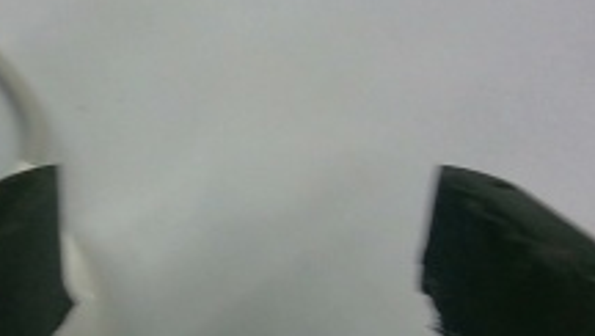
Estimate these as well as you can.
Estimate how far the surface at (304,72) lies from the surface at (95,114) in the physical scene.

8.3 centimeters

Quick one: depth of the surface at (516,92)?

23.9 centimeters

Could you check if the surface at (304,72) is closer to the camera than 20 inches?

Yep

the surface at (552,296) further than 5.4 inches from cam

Nope

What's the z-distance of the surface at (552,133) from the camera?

22.8 centimeters

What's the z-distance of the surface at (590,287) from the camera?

7.2 centimeters

